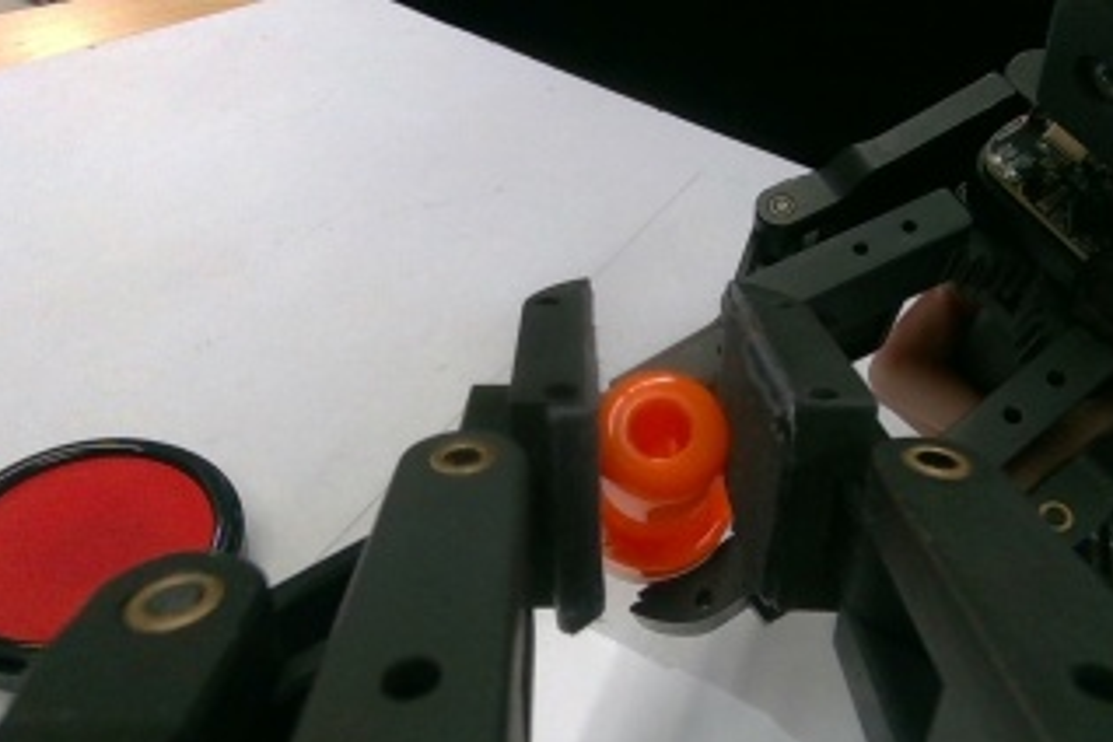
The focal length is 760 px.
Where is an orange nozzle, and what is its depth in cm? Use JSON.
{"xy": [663, 428], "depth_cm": 10.5}
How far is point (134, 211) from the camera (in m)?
0.300
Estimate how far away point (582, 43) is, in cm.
65.6
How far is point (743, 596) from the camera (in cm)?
11.9
